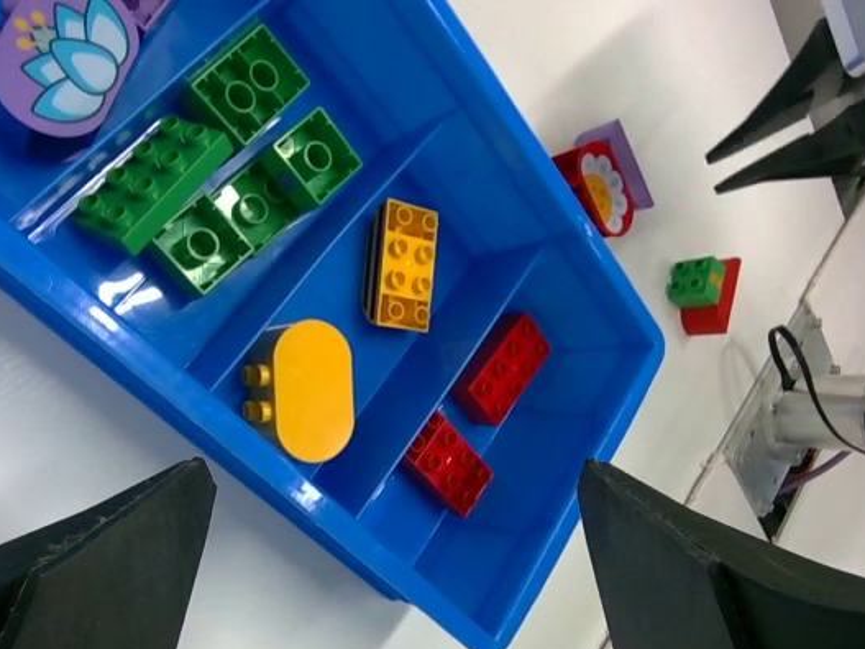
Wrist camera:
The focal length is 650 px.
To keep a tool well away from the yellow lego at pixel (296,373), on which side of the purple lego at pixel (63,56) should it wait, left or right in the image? left
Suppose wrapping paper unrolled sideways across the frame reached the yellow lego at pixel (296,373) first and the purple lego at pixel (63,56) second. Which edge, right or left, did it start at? right
